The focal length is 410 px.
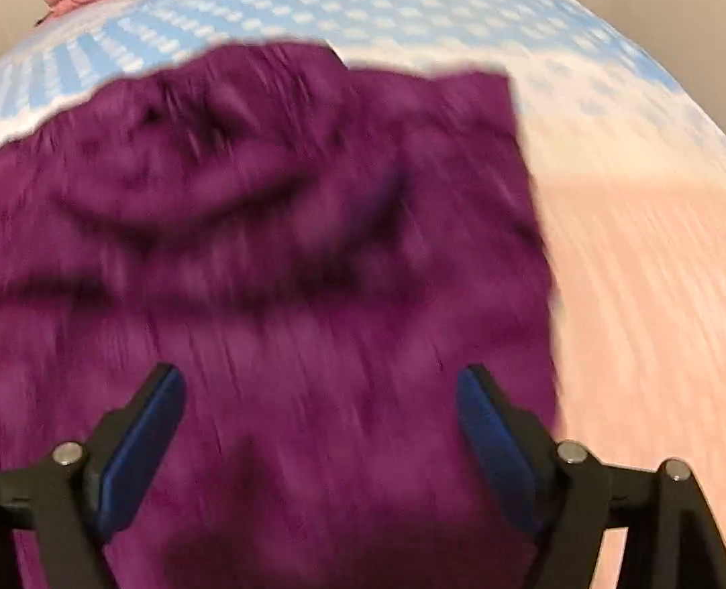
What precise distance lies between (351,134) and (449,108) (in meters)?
0.065

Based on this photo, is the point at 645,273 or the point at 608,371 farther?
the point at 645,273

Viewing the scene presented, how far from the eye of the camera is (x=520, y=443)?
0.262ft

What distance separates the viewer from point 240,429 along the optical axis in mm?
143

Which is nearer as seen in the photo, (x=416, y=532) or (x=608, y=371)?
(x=416, y=532)

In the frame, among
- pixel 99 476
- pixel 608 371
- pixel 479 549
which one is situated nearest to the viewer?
pixel 99 476

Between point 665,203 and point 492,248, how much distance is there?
0.166 m

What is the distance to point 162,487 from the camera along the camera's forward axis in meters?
0.132

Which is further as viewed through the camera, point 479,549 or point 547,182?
point 547,182

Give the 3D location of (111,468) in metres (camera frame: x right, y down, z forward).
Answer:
(-0.048, 0.036, 0.065)

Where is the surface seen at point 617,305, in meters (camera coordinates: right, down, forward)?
(0.132, 0.009, 0.184)

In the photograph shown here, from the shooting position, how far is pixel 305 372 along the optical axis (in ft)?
0.521

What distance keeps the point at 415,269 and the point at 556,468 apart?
0.116 m

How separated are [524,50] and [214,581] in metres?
0.495

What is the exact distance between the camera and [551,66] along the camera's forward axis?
1.123 ft

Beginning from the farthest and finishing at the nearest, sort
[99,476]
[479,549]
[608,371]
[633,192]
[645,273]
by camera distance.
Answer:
[633,192] > [645,273] > [608,371] > [479,549] > [99,476]

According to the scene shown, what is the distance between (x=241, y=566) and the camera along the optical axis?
117mm

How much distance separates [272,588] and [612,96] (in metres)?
0.441

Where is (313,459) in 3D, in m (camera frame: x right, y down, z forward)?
(-0.016, 0.059, 0.137)

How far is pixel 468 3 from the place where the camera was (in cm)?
46.4

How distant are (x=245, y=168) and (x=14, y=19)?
2318 mm

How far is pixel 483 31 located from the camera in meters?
0.395

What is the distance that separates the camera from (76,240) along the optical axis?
0.621 feet
